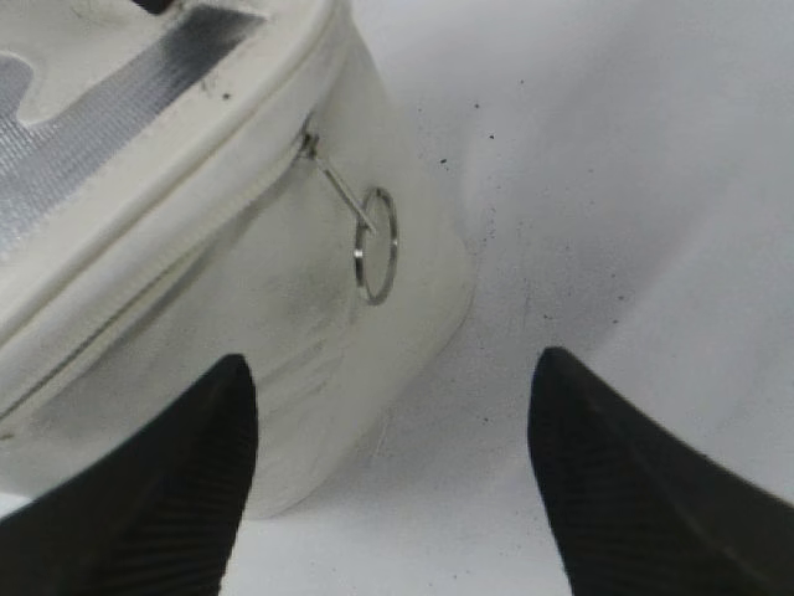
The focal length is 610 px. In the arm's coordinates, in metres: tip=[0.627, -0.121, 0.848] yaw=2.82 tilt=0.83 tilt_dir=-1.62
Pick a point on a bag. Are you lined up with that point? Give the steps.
Bag: at (216, 193)
Where the gripper would land, going straight down: (480, 451)
Offset right in the picture ≈ -0.027 m
Offset up in the picture ≈ 0.037 m
Picture right, in the arm's axes = (cos(yaw), sin(yaw)) = (cos(2.82), sin(2.82)) = (-0.949, 0.316)
Picture up, in the arm's axes = (-sin(yaw), cos(yaw)) = (-0.316, -0.949)
Move = offset right × picture right + offset up × picture up = -0.027 × (-0.949, 0.316) + 0.037 × (-0.316, -0.949) = (0.014, -0.044) m
Goal = tip + move = (0.627, -0.121) + (0.014, -0.044) = (0.641, -0.165) m
Length of the move = √(0.014² + (-0.044)²) = 0.046 m
Lined up (within 0.02 m)? 0.046 ≥ 0.02, so no
